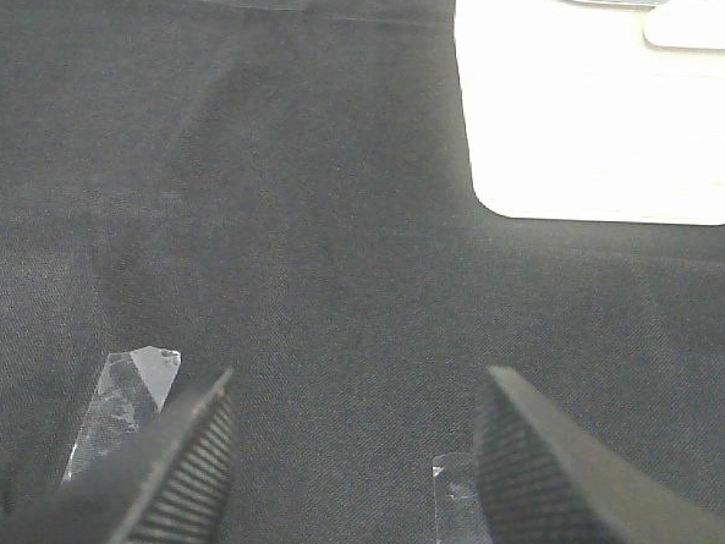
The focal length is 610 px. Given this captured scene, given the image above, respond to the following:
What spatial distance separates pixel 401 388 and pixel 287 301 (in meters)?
0.101

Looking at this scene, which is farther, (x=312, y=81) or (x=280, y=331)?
(x=312, y=81)

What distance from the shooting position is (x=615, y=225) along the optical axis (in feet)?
1.596

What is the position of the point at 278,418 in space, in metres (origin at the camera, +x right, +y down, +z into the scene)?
(-0.051, 0.089, 0.374)

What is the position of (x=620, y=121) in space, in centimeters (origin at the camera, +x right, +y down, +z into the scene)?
(16.9, -9.9, 40.3)

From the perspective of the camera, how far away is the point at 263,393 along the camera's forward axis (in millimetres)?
384

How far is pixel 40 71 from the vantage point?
578 millimetres

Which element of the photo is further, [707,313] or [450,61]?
[450,61]

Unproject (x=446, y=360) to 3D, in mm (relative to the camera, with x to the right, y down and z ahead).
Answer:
(56, 58, 405)

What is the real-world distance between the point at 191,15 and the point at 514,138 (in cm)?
40.6

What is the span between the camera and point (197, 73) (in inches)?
23.14

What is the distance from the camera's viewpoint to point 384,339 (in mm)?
413

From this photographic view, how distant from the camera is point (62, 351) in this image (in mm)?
395

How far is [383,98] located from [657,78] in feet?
0.864

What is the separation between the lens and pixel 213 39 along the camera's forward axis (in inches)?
24.63

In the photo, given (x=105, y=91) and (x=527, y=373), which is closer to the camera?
(x=527, y=373)

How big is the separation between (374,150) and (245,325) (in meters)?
0.204

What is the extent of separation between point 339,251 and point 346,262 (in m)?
0.012

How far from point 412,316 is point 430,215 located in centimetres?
9.8

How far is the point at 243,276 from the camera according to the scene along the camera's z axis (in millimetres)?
439

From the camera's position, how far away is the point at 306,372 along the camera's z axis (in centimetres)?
39.5
